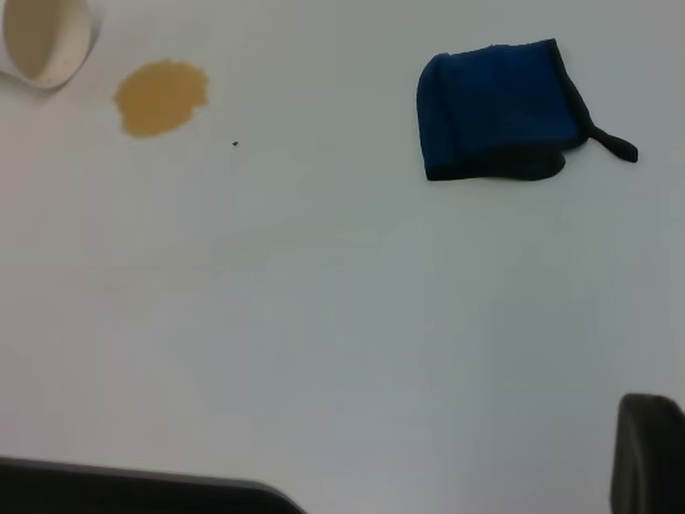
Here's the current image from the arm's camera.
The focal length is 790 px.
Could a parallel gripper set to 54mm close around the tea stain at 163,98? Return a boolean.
false
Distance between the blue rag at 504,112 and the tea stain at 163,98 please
264mm
